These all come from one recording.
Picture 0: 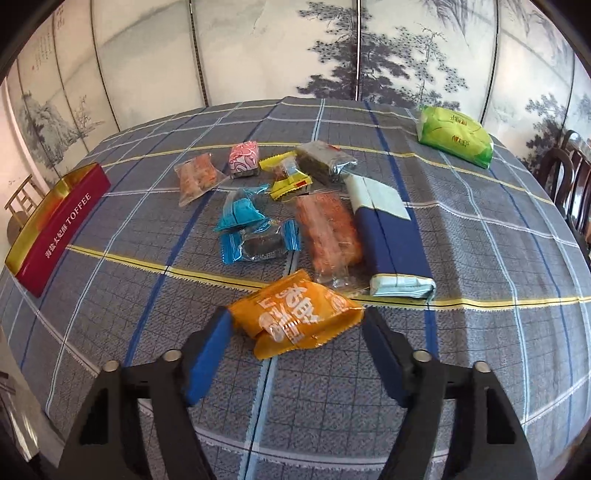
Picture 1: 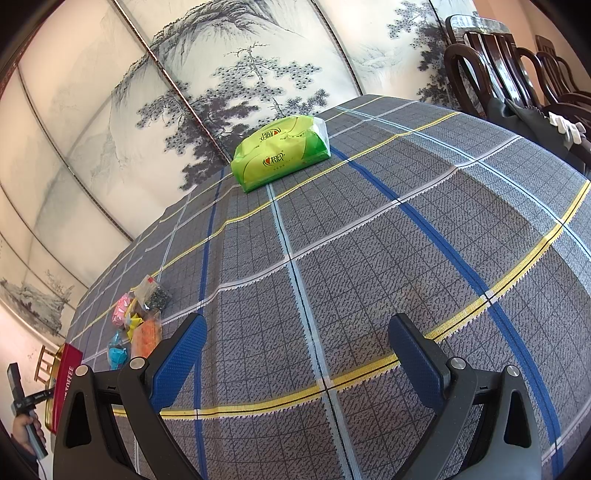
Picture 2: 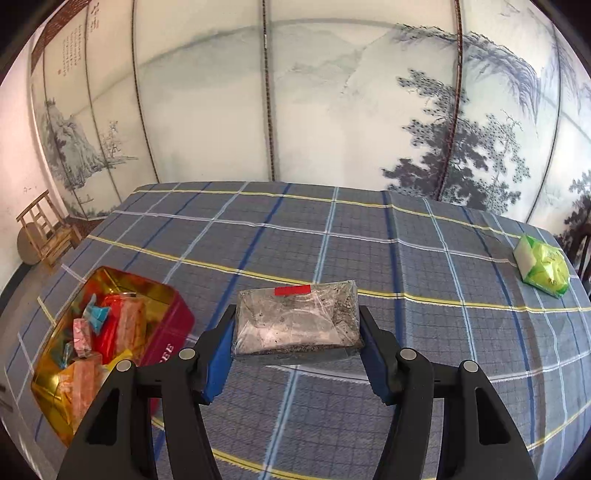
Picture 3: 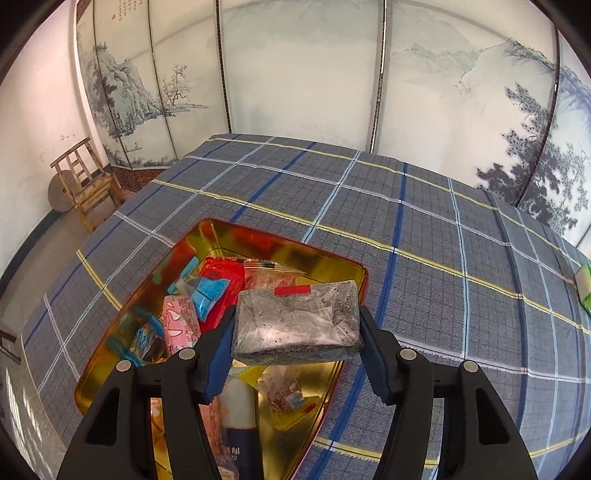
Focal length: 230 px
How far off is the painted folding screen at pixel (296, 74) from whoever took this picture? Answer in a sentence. The estimated depth of the painted folding screen at pixel (296, 74) from the camera is 49.7 centimeters.
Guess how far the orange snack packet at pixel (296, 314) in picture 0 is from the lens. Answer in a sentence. The orange snack packet at pixel (296, 314) in picture 0 lies at roughly 10.9 centimeters from the camera.
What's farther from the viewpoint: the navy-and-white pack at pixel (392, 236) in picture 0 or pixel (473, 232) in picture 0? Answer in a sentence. Measured from the camera, the farther of the navy-and-white pack at pixel (392, 236) in picture 0 and pixel (473, 232) in picture 0 is pixel (473, 232) in picture 0.
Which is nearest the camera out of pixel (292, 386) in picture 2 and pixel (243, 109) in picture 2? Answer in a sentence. Of pixel (292, 386) in picture 2 and pixel (243, 109) in picture 2, nearest the camera position is pixel (292, 386) in picture 2.
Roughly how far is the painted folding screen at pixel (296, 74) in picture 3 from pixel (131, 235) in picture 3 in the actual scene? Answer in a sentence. The vector from the painted folding screen at pixel (296, 74) in picture 3 to pixel (131, 235) in picture 3 has a length of 57.5 centimeters.
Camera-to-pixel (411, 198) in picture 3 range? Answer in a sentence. From where the picture was taken, pixel (411, 198) in picture 3 is about 33.4 centimeters away.
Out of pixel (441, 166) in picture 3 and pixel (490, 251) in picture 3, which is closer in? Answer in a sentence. For pixel (441, 166) in picture 3 versus pixel (490, 251) in picture 3, closer to the camera is pixel (490, 251) in picture 3.
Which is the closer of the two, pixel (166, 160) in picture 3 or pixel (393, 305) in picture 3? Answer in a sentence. In the comparison between pixel (166, 160) in picture 3 and pixel (393, 305) in picture 3, the closer to the camera is pixel (393, 305) in picture 3.
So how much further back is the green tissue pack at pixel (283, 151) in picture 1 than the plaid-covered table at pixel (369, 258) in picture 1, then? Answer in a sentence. The distance from the camera to the green tissue pack at pixel (283, 151) in picture 1 exceeds that to the plaid-covered table at pixel (369, 258) in picture 1 by 12.0 centimeters.
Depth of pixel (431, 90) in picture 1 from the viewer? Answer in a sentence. The z-distance from the camera to pixel (431, 90) in picture 1 is 60.8 centimeters.
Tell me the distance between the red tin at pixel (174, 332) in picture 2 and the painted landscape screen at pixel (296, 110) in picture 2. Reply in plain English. Straight-line distance, the red tin at pixel (174, 332) in picture 2 to the painted landscape screen at pixel (296, 110) in picture 2: 56.8 centimeters.
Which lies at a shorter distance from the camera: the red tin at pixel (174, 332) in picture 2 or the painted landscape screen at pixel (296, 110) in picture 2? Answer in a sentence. Of the red tin at pixel (174, 332) in picture 2 and the painted landscape screen at pixel (296, 110) in picture 2, the lower depth value goes to the red tin.
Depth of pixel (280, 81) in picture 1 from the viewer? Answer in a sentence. The camera sees pixel (280, 81) in picture 1 at a depth of 52.9 centimeters.
